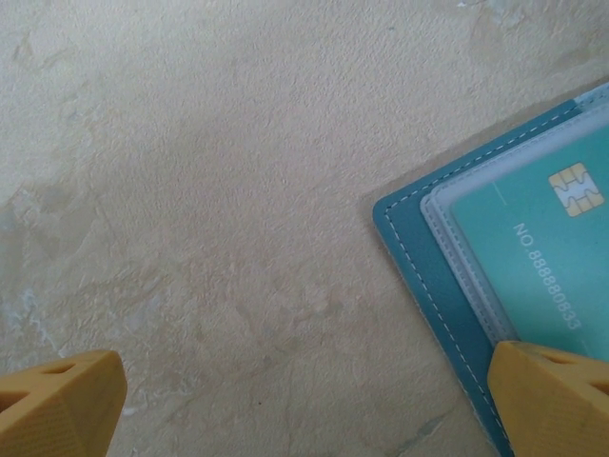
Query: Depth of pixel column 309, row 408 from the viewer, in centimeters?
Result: 10.4cm.
